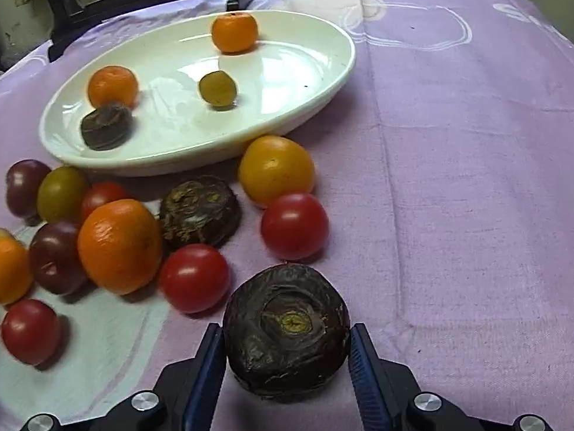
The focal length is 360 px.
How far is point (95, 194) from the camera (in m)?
0.178
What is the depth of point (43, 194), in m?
0.180
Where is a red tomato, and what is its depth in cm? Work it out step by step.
Location: (194, 278)
Endpoints: (170, 304), (221, 253)
Size in pixels = sqrt((221 - 170)**2 + (304 - 253)**2) = 72 px
Actual size ~ 3.1 cm
Depth = focal length * actual size / size in pixels = 360 * 3.1 / 72 = 15.5 cm
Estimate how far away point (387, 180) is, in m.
0.189
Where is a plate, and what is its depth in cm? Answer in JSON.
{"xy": [333, 88], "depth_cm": 19.9}
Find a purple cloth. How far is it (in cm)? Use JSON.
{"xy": [521, 224], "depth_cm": 15.8}
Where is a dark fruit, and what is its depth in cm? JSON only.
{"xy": [286, 332], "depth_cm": 11.2}
